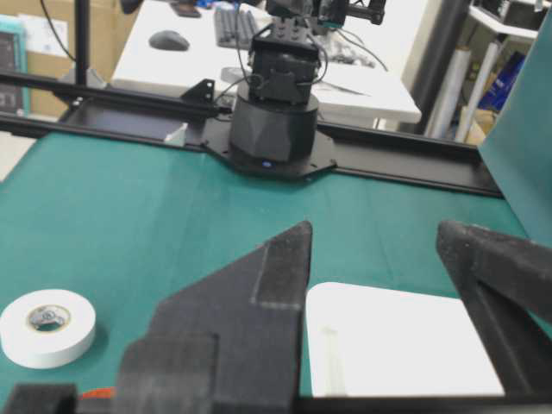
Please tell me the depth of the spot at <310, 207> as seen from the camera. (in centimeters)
Depth: 75.7cm.

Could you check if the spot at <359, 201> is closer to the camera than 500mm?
no

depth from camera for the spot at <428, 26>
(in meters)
Approximately 3.229m.

